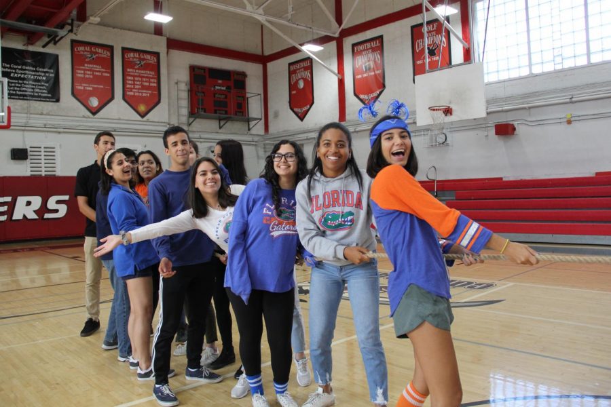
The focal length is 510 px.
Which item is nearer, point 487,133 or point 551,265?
point 551,265

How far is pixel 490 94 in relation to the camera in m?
12.9

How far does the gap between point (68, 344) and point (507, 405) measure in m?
3.45

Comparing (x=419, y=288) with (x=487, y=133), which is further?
(x=487, y=133)

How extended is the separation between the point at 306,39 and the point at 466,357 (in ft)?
49.7

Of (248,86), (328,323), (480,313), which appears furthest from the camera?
(248,86)

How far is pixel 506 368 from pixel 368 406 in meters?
1.08

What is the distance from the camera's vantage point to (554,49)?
11742mm

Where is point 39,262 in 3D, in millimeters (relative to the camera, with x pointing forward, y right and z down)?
(9602, -5066, 1116)

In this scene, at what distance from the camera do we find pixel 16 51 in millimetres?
13312

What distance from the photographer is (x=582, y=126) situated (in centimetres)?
1147

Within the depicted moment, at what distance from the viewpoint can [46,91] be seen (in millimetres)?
13812

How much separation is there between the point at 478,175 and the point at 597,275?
6813 millimetres

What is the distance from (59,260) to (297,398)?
825 cm

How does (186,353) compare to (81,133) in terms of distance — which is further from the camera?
(81,133)

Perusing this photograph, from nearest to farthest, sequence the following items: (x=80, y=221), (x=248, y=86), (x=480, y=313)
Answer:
(x=480, y=313)
(x=80, y=221)
(x=248, y=86)

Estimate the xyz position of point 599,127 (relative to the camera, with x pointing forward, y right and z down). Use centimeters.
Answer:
(1121, 653, -168)

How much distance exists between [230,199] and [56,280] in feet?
18.4

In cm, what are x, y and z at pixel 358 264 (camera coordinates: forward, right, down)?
(255, 27, 31)

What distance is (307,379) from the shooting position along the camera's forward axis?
316 centimetres

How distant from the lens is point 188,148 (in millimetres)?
3453

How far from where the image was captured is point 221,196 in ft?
10.3

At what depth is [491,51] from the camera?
12.7 m
